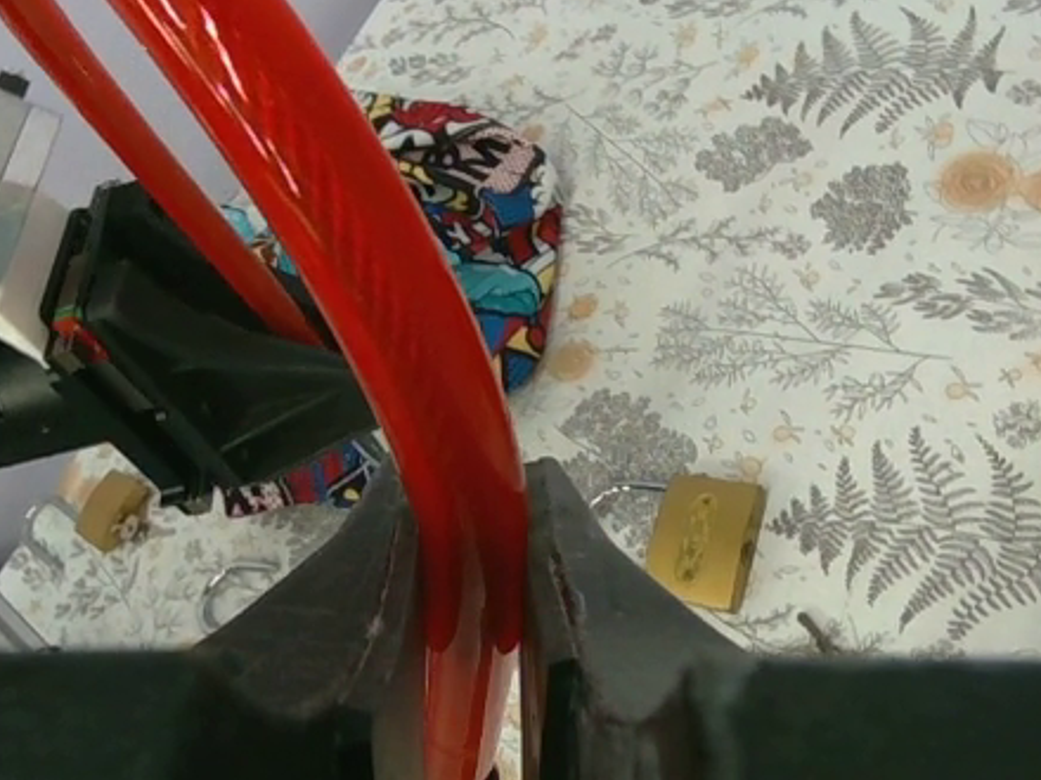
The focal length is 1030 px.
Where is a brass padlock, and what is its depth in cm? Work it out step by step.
Pixel: (708, 518)
Edge pixels: (655, 527), (754, 552)
Size in the image = √((754 - 655)² + (552 - 527)²) = 102 px
Real size ≈ 5.2 cm
Distance = focal length · real size / size in the image = 1030 · 5.2 / 102 = 52.5 cm
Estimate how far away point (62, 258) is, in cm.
31.4
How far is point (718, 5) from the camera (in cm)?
73.0
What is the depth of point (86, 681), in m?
0.033
